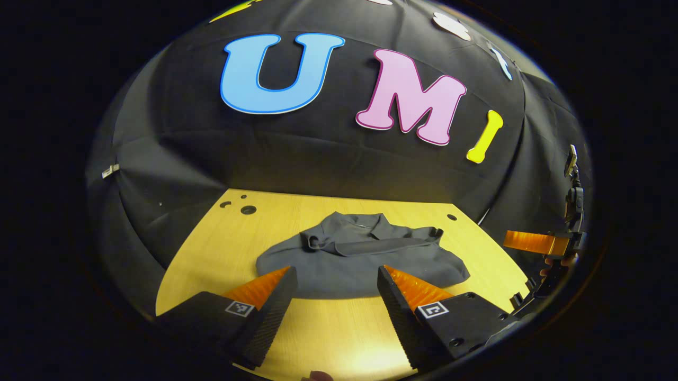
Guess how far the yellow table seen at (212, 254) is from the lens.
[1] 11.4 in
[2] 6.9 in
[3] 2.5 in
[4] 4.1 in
[1]
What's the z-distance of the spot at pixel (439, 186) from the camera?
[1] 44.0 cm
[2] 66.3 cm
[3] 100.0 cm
[2]
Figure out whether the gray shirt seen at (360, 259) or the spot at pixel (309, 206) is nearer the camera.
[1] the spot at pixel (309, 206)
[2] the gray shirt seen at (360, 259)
[2]
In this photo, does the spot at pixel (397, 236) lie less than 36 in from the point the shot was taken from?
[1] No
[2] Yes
[2]
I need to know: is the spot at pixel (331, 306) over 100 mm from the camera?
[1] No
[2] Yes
[2]
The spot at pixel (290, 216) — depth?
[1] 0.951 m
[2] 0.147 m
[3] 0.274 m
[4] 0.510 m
[4]
